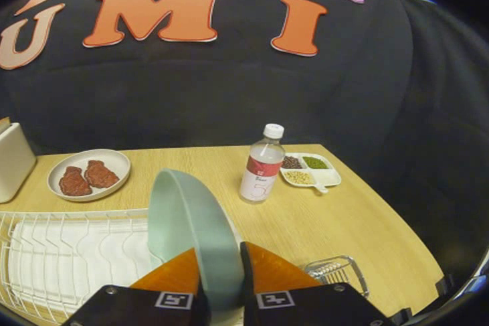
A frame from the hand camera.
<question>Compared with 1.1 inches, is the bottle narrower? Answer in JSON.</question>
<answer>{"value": false}</answer>
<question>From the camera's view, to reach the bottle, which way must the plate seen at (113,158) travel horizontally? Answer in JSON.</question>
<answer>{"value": "right"}</answer>
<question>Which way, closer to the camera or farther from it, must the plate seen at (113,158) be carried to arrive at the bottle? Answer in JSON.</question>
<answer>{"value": "closer"}</answer>
